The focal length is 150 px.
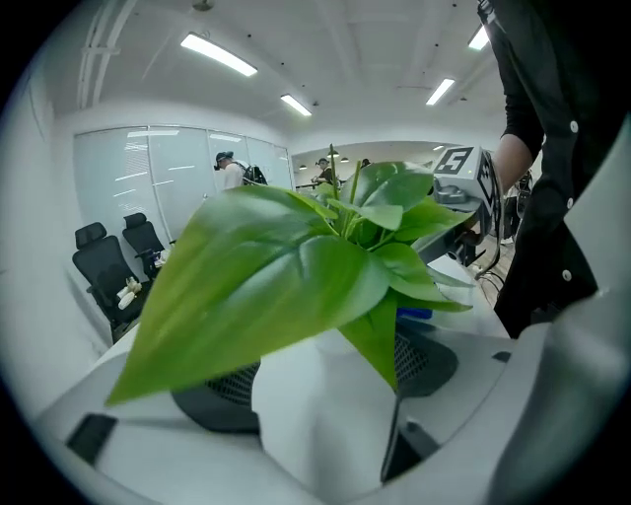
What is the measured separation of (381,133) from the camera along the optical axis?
3.62m

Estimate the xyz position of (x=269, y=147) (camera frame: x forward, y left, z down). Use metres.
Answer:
(3.582, 1.370, -2.876)

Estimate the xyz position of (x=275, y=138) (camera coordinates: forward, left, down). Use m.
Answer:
(3.719, 1.273, -3.303)

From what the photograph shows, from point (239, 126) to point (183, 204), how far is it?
2.17 metres

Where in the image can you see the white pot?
[320, 414]

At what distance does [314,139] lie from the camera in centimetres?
421.2

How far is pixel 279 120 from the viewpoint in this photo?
3641 mm

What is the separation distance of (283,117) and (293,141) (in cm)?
88.9

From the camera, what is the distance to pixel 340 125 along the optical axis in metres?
3.77

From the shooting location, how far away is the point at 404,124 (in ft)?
10.65

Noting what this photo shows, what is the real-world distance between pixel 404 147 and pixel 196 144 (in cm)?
544.4

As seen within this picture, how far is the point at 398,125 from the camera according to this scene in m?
3.31

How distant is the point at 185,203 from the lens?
1.85 meters

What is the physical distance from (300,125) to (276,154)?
132.6 centimetres

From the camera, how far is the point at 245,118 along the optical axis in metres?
2.60
